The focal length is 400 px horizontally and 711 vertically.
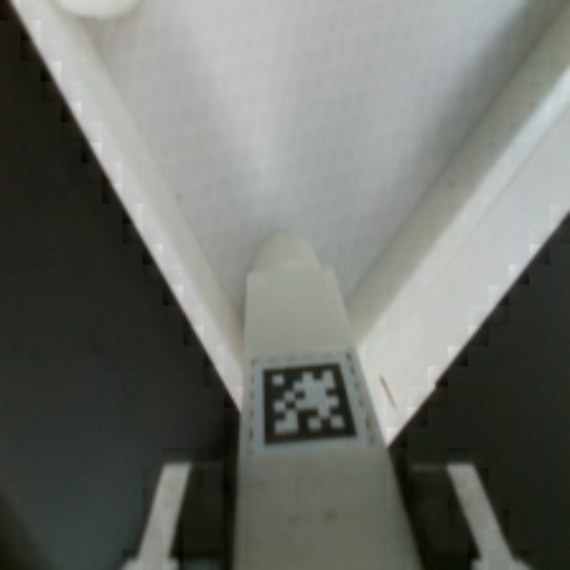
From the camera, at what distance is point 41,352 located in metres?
0.169

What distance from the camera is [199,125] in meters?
0.158

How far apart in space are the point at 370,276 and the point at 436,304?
0.094 feet

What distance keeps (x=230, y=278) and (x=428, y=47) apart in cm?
9.6

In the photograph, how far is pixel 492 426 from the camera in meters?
0.196

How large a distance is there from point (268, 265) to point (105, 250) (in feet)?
0.221

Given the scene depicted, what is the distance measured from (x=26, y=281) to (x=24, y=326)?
0.012m

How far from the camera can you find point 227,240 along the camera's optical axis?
0.167 m

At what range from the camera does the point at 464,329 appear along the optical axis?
0.518 feet

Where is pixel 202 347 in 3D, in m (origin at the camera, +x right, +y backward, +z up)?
(-0.038, -0.175, -0.016)

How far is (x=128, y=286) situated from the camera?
0.551ft

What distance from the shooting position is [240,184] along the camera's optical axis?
163 millimetres

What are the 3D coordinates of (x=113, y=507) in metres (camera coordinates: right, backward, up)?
(-0.080, -0.185, -0.059)

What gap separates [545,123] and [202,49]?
0.416ft

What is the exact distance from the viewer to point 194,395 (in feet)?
0.587

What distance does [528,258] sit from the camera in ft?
0.507

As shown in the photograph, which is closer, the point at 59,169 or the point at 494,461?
the point at 59,169

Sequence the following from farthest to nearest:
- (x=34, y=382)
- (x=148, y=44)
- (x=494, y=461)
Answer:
(x=494, y=461), (x=34, y=382), (x=148, y=44)

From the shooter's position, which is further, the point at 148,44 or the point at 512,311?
the point at 512,311

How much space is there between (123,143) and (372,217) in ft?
0.324

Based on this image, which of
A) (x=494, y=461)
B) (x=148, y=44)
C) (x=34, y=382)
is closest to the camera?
(x=148, y=44)

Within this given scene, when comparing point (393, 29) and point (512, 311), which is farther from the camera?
point (512, 311)

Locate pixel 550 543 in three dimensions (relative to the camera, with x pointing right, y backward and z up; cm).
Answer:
(13.9, -21.2, -7.8)
